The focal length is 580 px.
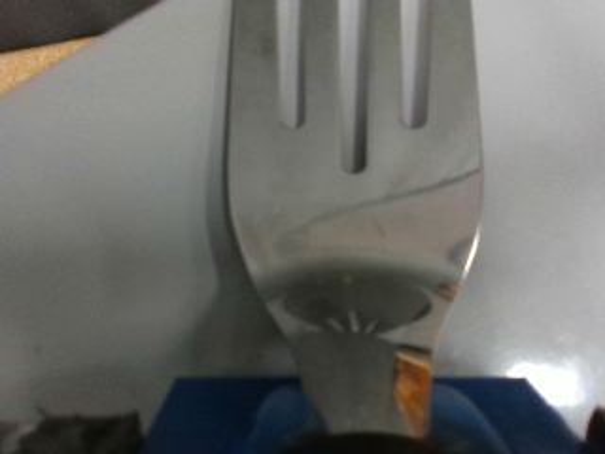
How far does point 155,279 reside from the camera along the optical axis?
0.316ft

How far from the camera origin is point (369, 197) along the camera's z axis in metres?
0.099

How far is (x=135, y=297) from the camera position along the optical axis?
96mm

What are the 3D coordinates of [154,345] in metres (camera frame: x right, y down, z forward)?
(-0.026, 0.019, 0.094)

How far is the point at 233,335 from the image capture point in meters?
0.095

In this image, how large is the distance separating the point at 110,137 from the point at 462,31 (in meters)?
0.065

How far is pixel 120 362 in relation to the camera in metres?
0.093

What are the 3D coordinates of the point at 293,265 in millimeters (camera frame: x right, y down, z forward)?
(-3, 7, 95)

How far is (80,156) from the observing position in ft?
0.329

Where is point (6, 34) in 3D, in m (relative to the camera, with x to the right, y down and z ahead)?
(-0.189, -0.118, 0.360)

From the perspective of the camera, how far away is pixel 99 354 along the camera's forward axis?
94mm

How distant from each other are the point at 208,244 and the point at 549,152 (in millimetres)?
61

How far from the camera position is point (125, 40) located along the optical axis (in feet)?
0.345

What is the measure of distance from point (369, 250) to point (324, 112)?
2.6cm

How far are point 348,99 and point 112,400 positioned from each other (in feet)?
0.210

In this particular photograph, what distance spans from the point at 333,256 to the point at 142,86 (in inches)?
1.80

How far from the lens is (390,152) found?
10.0 cm
